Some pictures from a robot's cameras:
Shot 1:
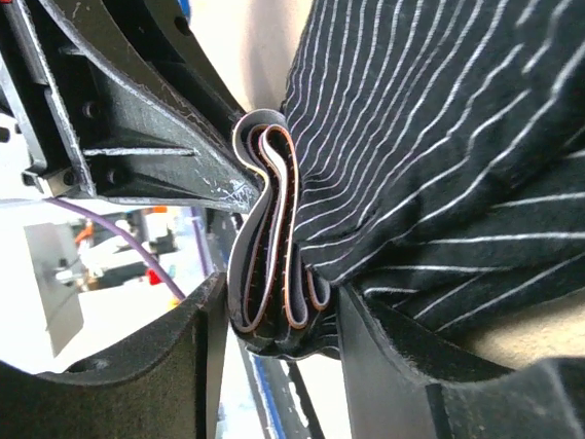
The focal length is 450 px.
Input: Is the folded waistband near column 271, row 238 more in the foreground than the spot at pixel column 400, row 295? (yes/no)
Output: no
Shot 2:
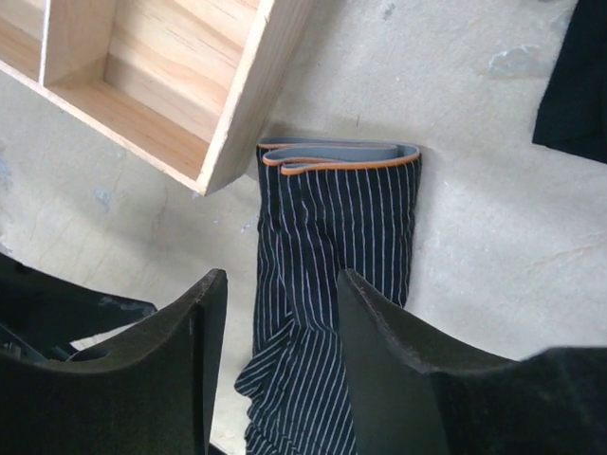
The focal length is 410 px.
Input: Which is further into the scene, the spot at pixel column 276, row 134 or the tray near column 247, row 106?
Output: spot at pixel column 276, row 134
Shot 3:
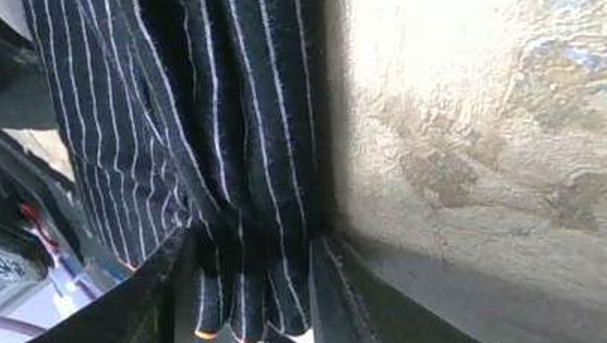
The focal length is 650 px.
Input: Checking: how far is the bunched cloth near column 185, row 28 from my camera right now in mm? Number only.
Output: 115
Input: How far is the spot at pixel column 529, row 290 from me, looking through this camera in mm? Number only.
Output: 106
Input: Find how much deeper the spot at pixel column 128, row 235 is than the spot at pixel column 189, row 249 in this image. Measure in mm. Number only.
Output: 44
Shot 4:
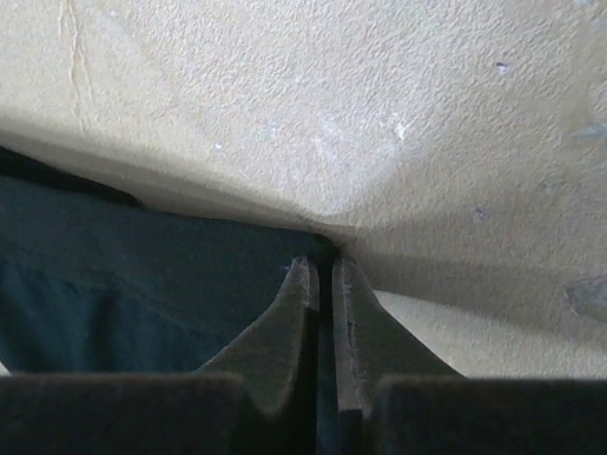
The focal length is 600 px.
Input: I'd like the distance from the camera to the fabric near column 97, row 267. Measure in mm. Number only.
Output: 203
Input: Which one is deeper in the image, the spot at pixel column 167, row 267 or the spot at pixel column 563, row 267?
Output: spot at pixel column 167, row 267
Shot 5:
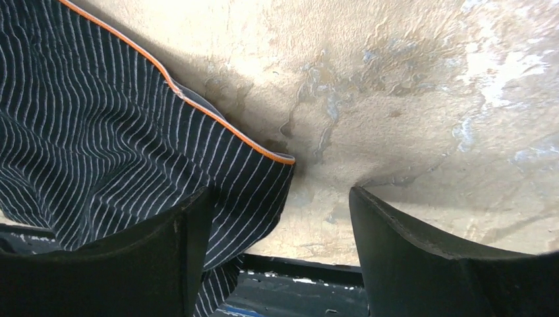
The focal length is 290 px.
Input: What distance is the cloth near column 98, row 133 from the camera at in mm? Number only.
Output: 166
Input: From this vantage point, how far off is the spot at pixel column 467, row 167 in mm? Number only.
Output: 125
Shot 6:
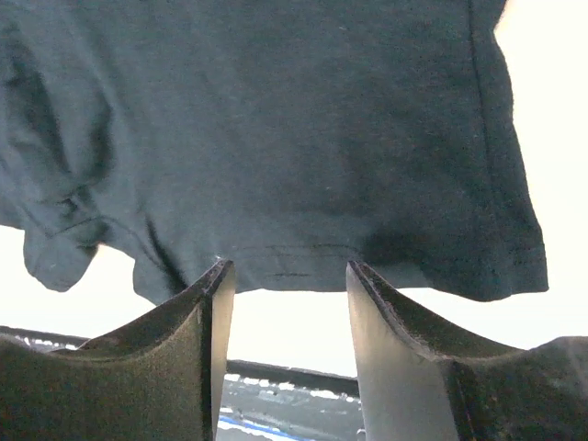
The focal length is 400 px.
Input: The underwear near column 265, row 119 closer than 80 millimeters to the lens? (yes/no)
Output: no
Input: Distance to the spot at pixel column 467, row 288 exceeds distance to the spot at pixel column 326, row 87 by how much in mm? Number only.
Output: 22
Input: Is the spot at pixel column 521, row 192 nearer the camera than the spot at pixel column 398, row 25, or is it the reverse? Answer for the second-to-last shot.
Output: spot at pixel column 398, row 25
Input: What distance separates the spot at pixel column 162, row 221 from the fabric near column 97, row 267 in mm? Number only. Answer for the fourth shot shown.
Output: 43
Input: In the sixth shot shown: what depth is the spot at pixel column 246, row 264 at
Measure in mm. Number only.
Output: 184
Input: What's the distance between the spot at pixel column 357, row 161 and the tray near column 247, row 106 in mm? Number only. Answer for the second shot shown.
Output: 62
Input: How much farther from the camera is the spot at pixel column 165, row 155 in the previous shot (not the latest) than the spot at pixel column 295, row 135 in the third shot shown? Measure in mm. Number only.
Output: 34
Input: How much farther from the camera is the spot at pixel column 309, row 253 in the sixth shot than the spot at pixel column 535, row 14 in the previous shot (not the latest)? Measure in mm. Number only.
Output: 78
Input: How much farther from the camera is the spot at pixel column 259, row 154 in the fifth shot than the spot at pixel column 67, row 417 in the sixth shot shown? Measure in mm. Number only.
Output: 82
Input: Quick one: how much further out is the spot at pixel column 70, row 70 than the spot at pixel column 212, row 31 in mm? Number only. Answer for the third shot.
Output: 42
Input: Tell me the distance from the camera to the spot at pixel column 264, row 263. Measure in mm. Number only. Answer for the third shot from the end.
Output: 159
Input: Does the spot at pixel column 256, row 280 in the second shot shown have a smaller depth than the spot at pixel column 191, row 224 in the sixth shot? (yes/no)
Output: no
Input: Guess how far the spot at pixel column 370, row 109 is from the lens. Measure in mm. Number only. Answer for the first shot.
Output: 114
